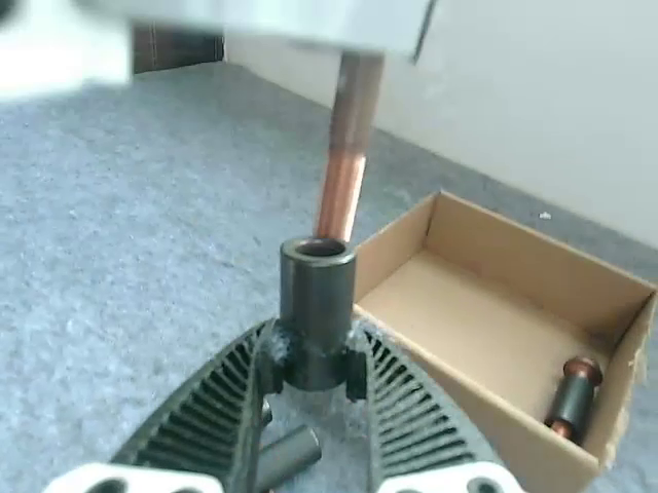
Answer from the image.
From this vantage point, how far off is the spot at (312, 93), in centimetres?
In camera coordinates, the spot at (312, 93) has a depth of 62.9 centimetres.

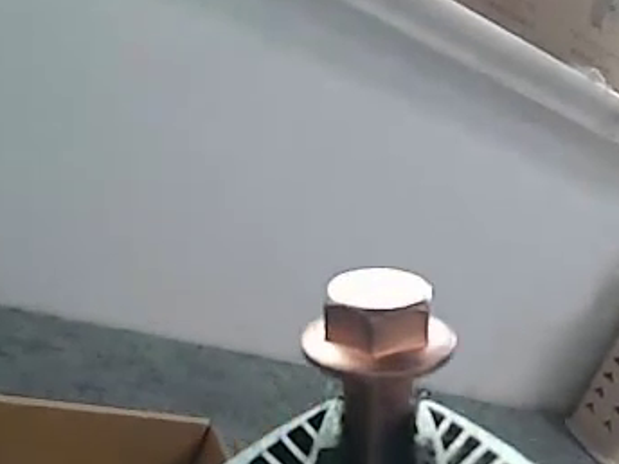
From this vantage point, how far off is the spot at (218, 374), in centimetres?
In camera coordinates, the spot at (218, 374) has a depth of 52.8 centimetres.

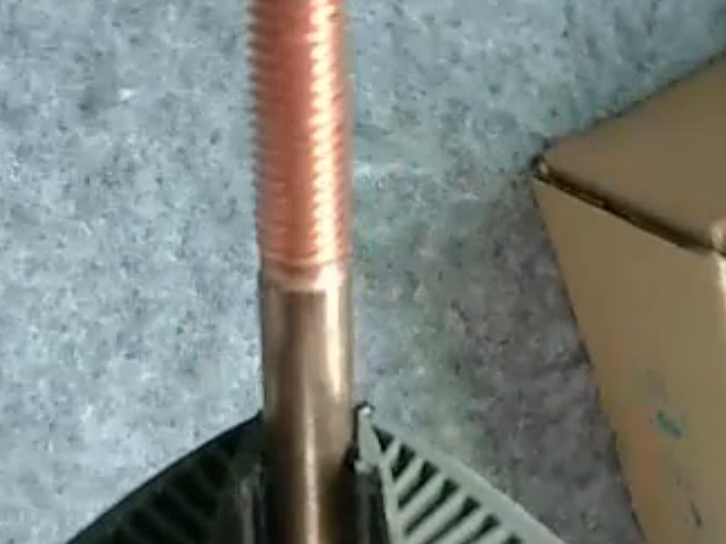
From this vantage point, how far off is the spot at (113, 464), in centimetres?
In camera coordinates, the spot at (113, 464) has a depth of 17.7 centimetres.

